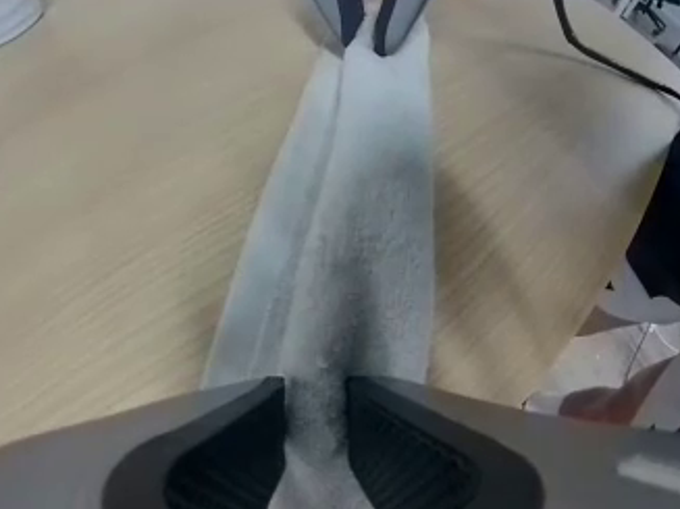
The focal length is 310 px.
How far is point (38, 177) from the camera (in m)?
0.163
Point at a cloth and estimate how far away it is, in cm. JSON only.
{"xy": [329, 300], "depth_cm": 13.4}
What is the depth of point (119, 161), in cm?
16.6
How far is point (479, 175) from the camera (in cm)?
16.1
